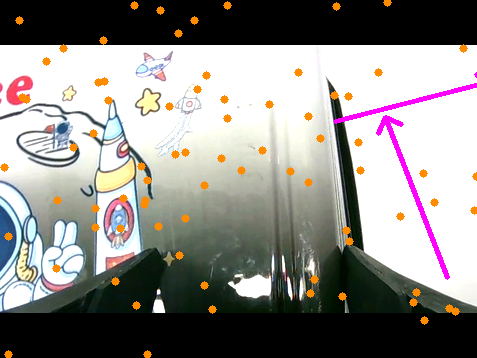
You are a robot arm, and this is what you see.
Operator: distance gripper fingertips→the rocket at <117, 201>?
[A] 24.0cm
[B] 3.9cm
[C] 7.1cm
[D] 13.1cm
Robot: [C] 7.1cm
